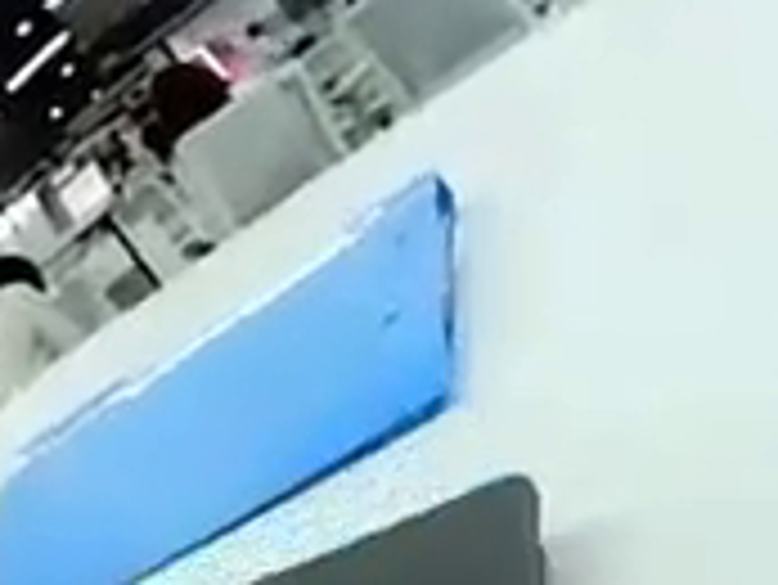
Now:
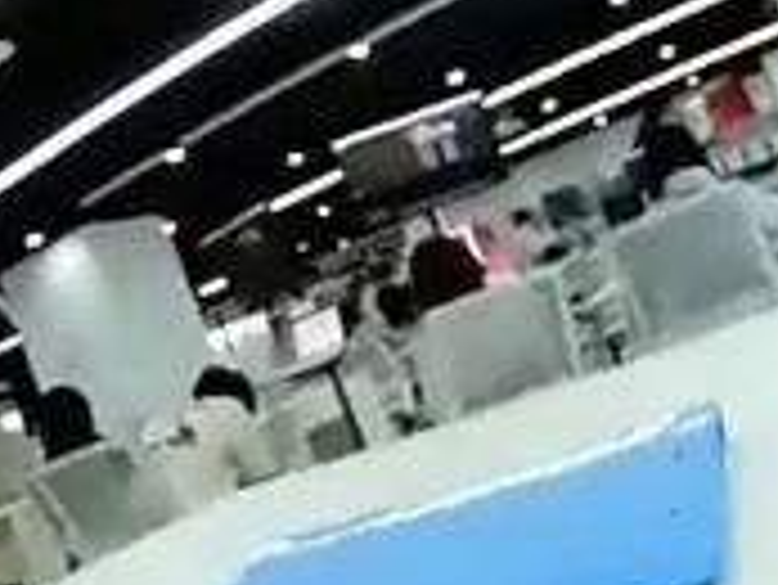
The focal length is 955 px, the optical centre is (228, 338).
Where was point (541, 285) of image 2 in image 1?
[288, 83]
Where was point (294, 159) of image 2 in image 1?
[23, 29]
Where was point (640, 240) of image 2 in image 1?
[377, 13]
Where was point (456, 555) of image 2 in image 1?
[192, 419]
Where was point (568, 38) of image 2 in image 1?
out of view
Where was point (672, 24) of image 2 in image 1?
out of view
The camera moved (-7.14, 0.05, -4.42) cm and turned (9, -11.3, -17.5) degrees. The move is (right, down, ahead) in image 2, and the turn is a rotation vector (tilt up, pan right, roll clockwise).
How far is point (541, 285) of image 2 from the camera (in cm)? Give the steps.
Match in image 1: (288, 83)
Lens distortion: too large to triangulate
Depth ≈ 255.2 cm
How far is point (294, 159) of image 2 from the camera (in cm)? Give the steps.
Match in image 1: (23, 29)
Lens distortion: too large to triangulate
Depth ≈ 591.3 cm
